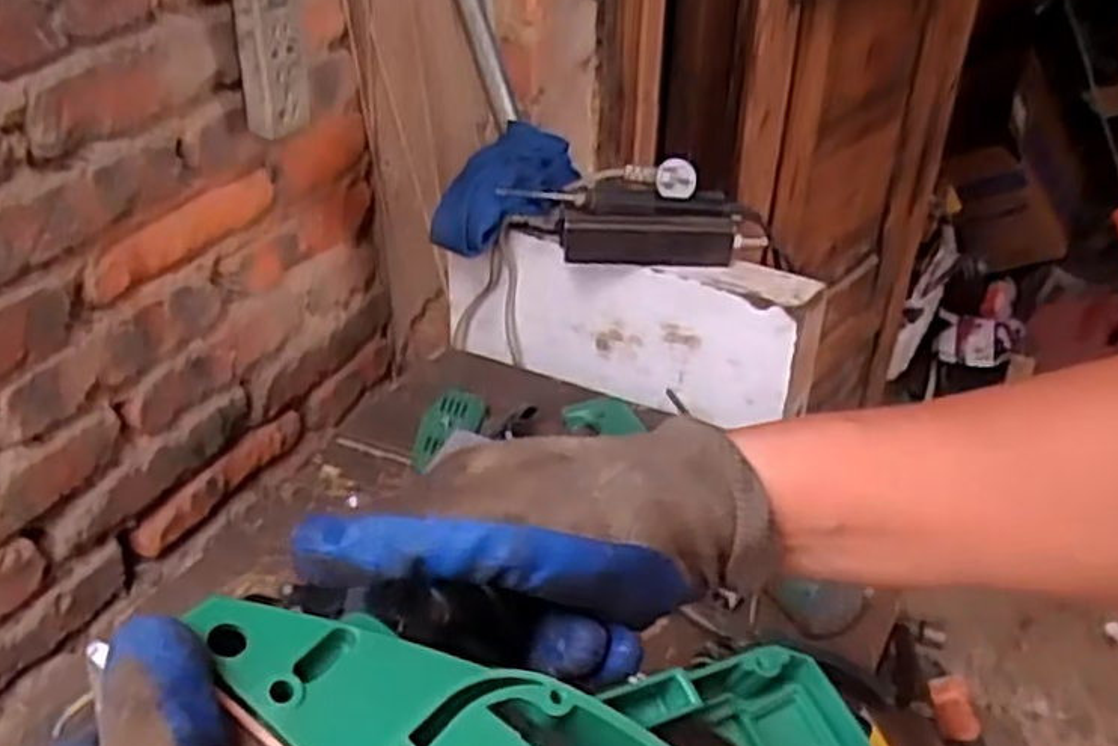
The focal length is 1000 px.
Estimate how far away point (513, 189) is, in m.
0.89
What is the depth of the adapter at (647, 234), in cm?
85.2
